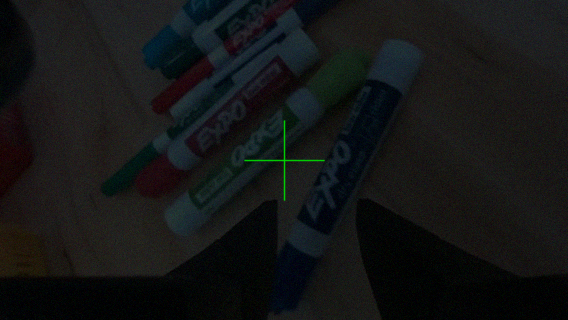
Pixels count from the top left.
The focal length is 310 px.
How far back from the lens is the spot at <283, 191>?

It's roughly 5.9 inches from the lens.

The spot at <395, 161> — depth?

The spot at <395, 161> sits about 5.2 inches away.

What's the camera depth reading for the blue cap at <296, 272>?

Maybe 4.9 inches.

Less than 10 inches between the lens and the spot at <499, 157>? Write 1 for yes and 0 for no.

1

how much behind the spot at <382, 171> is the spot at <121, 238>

2.2 inches.

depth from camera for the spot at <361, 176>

Around 5.0 inches.

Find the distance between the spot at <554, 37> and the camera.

About 4.6 inches from the camera.

